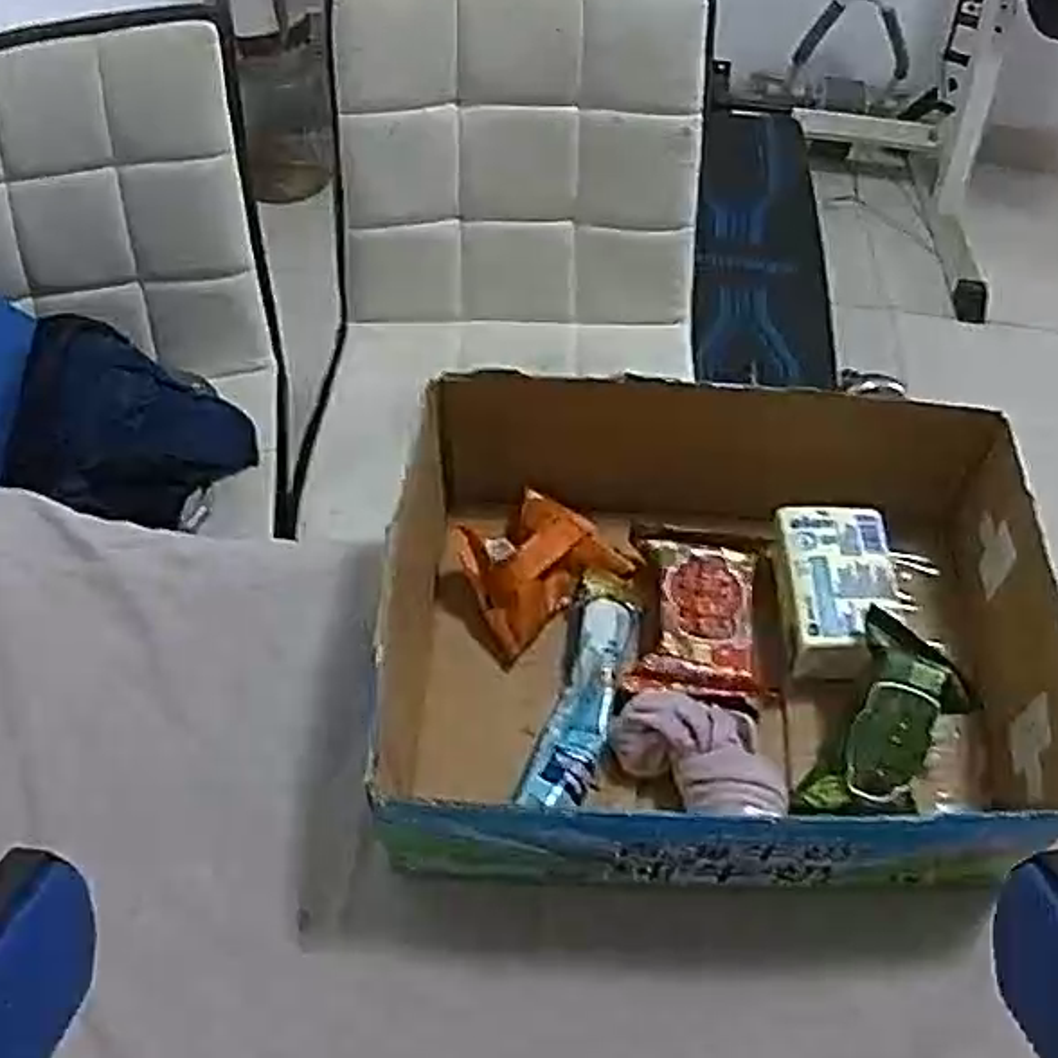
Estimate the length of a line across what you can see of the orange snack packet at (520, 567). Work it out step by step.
Actual size ≈ 6.9 cm
Edges: (478, 598), (587, 520)
Apparent size = √((587 − 478)² + (598 − 520)²) = 134 px
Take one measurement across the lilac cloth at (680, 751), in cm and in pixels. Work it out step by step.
Actual size ≈ 7.8 cm
Edges: (612, 732), (782, 779)
Apparent size = √((782 − 612)² + (779 − 732)²) = 176 px
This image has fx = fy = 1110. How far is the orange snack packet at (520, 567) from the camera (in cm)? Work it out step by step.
Depth = focal length × actual size ÷ apparent size = 1110 × 6.9 ÷ 134 = 57.2 cm
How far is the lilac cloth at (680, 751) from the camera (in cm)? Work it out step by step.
Depth = focal length × actual size ÷ apparent size = 1110 × 7.8 ÷ 176 = 49.2 cm
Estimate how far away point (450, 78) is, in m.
0.916
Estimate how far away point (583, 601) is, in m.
0.547
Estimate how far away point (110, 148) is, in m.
0.862
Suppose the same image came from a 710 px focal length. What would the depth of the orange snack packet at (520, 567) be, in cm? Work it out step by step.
Depth = focal length × actual size ÷ apparent size = 710 × 6.9 ÷ 134 = 36.6 cm
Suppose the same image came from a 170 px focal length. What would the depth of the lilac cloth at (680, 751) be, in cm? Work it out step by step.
Depth = focal length × actual size ÷ apparent size = 170 × 7.8 ÷ 176 = 7.5 cm
